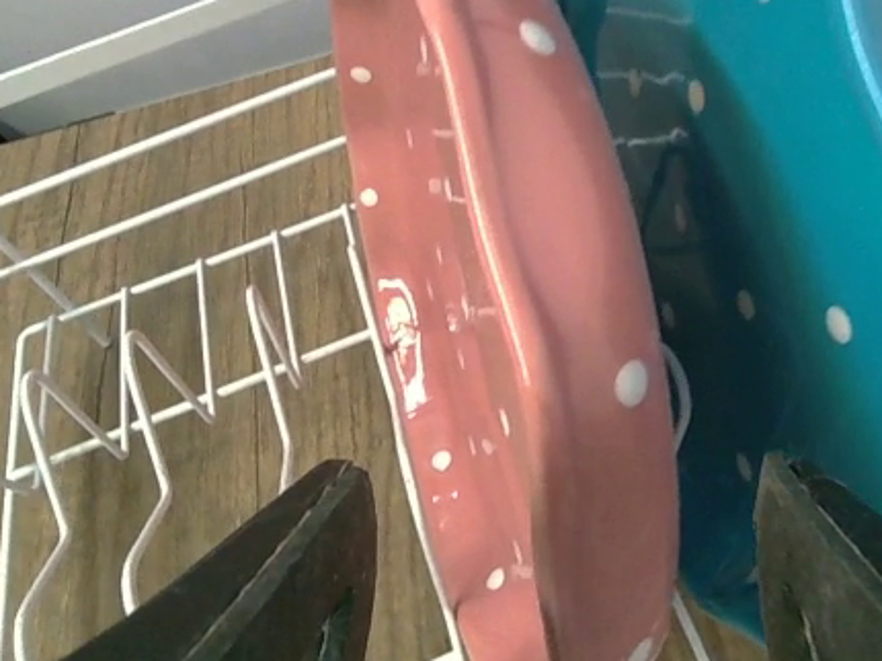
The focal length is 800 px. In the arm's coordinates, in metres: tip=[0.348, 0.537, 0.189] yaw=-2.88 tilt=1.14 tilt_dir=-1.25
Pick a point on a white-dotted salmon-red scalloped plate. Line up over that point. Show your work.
White-dotted salmon-red scalloped plate: pixel (499, 232)
Going straight down, the gripper lands at: (576, 542)
Gap right in the picture ~ -0.006 m
Gap up in the picture ~ 0.031 m
Picture right, in the arm's axes = (cos(yaw), sin(yaw)) = (cos(-2.88), sin(-2.88)) = (-0.966, -0.259)
Picture up, in the arm's axes = (-sin(yaw), cos(yaw)) = (0.259, -0.966)
Move = gap right * picture right + gap up * picture up = -0.006 * (-0.966, -0.259) + 0.031 * (0.259, -0.966) = (0.014, -0.028) m
Goal = tip + move = (0.348, 0.537) + (0.014, -0.028) = (0.362, 0.509) m
Length of the move = sqrt(0.014**2 + (-0.028)**2) = 0.031 m
Lined up before moving (within 0.02 m)? 0.031 >= 0.02, so no
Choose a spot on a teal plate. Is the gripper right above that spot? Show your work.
Teal plate: pixel (753, 13)
Going straight down, the gripper lands at: (576, 542)
Gap right in the picture ~ 0.035 m
Gap up in the picture ~ 0.086 m
Picture right, in the arm's axes = (cos(yaw), sin(yaw)) = (cos(-2.88), sin(-2.88)) = (-0.966, -0.259)
Picture up, in the arm's axes = (-sin(yaw), cos(yaw)) = (0.259, -0.966)
Move = gap right * picture right + gap up * picture up = 0.035 * (-0.966, -0.259) + 0.086 * (0.259, -0.966) = (-0.012, -0.092) m
Goal = tip + move = (0.348, 0.537) + (-0.012, -0.092) = (0.336, 0.445) m
Length of the move = sqrt((-0.012)**2 + (-0.092)**2) = 0.093 m
Lined up (within 0.02 m)? 0.093 >= 0.02, so no
